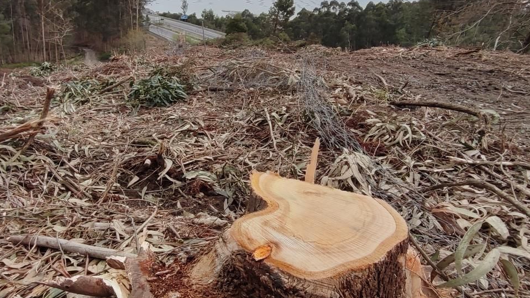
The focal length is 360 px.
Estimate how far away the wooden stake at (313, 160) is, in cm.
183.5
